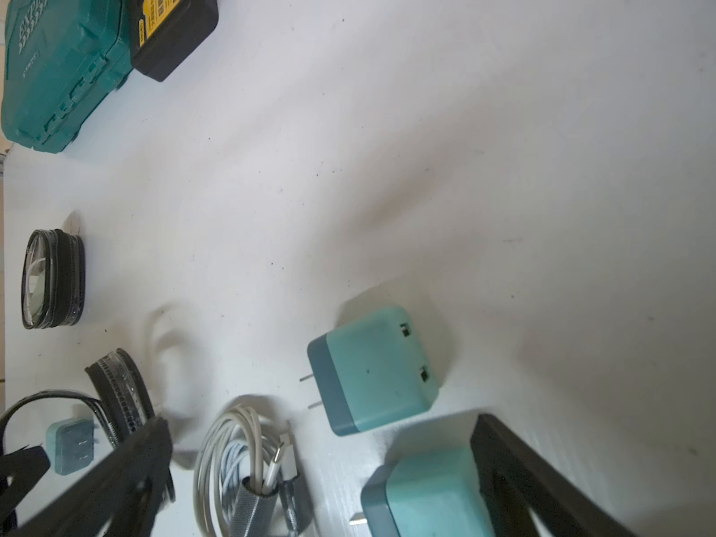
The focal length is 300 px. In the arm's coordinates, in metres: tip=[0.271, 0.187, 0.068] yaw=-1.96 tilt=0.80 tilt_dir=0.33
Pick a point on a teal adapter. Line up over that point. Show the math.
Teal adapter: pixel (376, 379)
Where the gripper would land: (366, 402)
Error right in the image ≈ 0.005 m
Error up in the image ≈ 0.010 m
Image right, in the arm's axes = (cos(yaw), sin(yaw)) = (cos(-1.96), sin(-1.96)) = (-0.379, -0.925)
Image up, in the arm's axes = (-sin(yaw), cos(yaw)) = (0.925, -0.379)
Move = error right × image right + error up × image up = 0.005 × (-0.379, -0.925) + 0.010 × (0.925, -0.379) = (0.007, -0.008) m
New position = tip + move = (0.271, 0.187) + (0.007, -0.008) = (0.278, 0.179) m
Distance to move = √(0.007² + (-0.008)²) = 0.011 m
Lined up already (within 0.02 m)? 0.011 < 0.02, so yes
